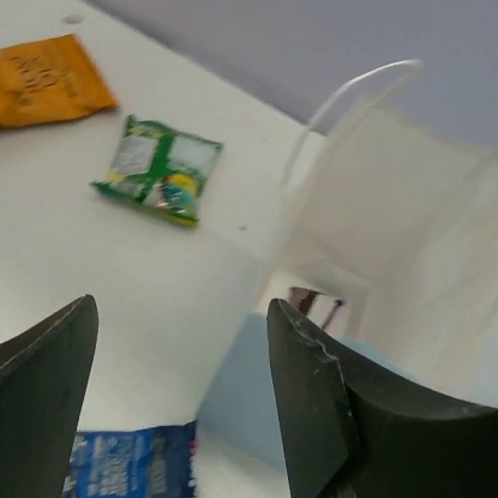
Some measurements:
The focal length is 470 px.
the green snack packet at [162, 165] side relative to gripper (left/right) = left
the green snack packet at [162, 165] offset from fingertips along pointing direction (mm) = 370
